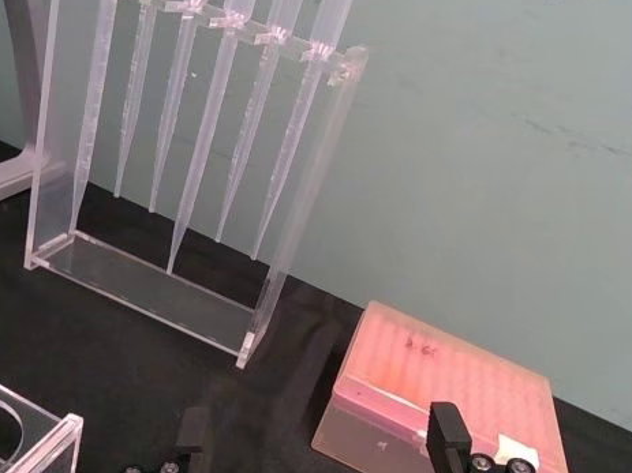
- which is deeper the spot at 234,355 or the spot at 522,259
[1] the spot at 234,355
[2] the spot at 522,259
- 2
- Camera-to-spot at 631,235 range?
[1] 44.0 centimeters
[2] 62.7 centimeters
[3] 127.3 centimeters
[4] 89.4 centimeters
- 2
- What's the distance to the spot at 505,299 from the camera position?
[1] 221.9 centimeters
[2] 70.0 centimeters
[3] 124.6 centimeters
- 2
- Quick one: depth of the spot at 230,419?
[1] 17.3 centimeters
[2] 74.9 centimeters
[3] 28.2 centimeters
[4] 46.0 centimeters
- 3
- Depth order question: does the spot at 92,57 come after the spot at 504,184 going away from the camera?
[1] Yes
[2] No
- 2
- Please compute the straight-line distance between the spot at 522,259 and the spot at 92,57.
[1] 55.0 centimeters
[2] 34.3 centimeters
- 1
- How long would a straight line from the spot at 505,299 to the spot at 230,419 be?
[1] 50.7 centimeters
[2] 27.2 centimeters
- 1
